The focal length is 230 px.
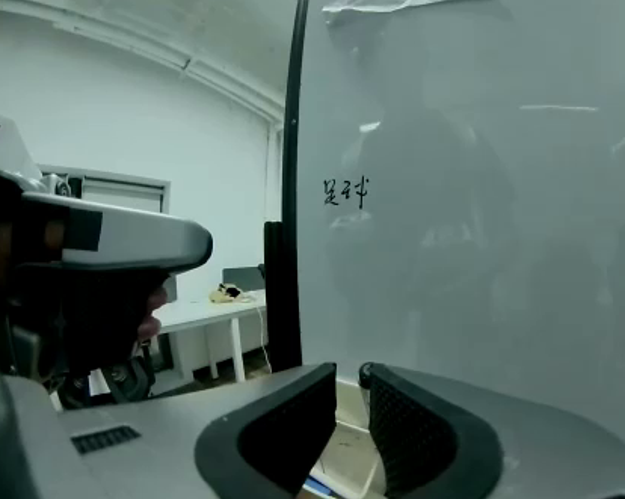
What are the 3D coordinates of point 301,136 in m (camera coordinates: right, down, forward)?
(-0.015, -0.125, 0.242)

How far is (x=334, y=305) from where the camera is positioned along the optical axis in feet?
0.723

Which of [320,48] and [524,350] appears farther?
[320,48]

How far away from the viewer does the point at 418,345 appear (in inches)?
6.76

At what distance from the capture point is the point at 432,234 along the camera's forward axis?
16.6cm

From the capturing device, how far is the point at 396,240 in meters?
0.184

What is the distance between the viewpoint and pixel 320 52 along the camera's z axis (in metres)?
0.228

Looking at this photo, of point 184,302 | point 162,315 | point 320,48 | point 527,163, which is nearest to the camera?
point 527,163

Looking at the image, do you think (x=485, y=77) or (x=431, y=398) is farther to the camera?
(x=485, y=77)

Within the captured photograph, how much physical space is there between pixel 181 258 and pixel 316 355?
0.175 m

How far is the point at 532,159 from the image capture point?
11.8 cm

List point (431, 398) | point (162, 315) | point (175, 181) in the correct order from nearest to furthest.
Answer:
point (431, 398) → point (162, 315) → point (175, 181)

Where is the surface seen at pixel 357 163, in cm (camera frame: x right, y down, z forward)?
(4.0, -8.1, 20.4)

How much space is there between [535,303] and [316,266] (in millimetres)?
198

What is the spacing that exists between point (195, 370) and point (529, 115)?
2.509 m

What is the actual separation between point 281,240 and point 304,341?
0.115m

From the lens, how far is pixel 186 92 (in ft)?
6.318

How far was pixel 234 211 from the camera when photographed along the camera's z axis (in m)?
2.395

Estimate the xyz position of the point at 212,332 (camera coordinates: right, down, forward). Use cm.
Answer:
(-93.6, 74.4, 198.5)

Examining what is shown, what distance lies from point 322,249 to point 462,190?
139mm

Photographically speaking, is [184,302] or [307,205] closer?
[307,205]

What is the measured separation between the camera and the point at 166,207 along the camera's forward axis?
1928 millimetres

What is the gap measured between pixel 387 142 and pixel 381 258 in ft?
0.345
